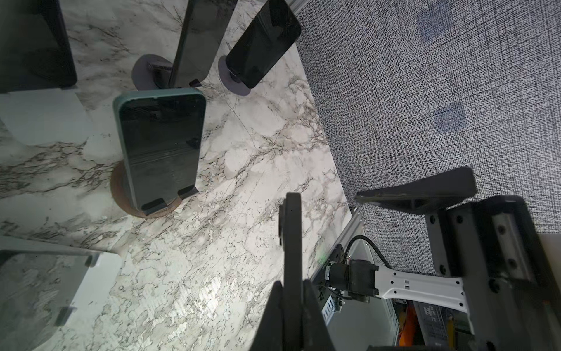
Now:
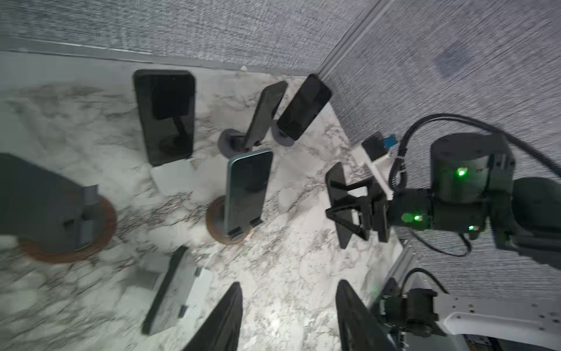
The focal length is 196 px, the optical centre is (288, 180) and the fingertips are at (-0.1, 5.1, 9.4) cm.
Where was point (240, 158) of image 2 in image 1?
[140, 98]
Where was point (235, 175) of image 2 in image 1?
[130, 123]
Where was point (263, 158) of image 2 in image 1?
[187, 103]
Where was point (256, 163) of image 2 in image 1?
[178, 110]
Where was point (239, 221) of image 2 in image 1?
[154, 192]
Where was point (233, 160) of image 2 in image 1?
[125, 99]
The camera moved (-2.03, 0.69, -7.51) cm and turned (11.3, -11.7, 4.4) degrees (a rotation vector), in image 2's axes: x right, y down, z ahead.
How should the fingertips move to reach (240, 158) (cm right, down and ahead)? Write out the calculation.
Match in image 1: (140, 98)
Lens distortion: small
With the camera's turn undone = (140, 98) rotated by (-11.3, 11.7, -4.4) degrees = (197, 155)
Shift in x = 197 − 240 = -43 px
Pixels from centre = 197 − 288 = -91 px
Depth = (focal length × move right − pixels from centre × move ahead) ÷ shift = (196 × (-2.03) − (-91) × (-7.51)) ÷ (-43) = (-397.88 − 683.41) ÷ (-43) = -1081.29 ÷ (-43) = 25.1 cm
Right of the camera ≈ -6.1 cm
Down from the camera ≈ -2.6 cm
From the fingertips = (right, down, depth) − fingertips = (-6.1, -2.6, 25.1) − (-0.1, 5.1, 9.4) = (-6.0, -7.7, 15.7) cm
Is that point where the fingertips would close? no
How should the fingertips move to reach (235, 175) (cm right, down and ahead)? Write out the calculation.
Match in image 1: (130, 123)
Lens distortion: small
With the camera's turn undone = (130, 123) rotated by (-11.3, 11.7, -4.4) degrees = (189, 177)
Shift in x = 189 − 235 = -46 px
Pixels from centre = 189 − 288 = -99 px
Depth = (focal length × move right − pixels from centre × move ahead) ÷ shift = (196 × (-2.03) − (-99) × (-7.51)) ÷ (-46) = (-397.88 − 743.49) ÷ (-46) = -1141.37 ÷ (-46) = 24.8 cm
Right of the camera ≈ -6.6 cm
Down from the camera ≈ -0.5 cm
From the fingertips = (right, down, depth) − fingertips = (-6.6, -0.5, 24.8) − (-0.1, 5.1, 9.4) = (-6.5, -5.6, 15.4) cm
Is that point where the fingertips would close? no
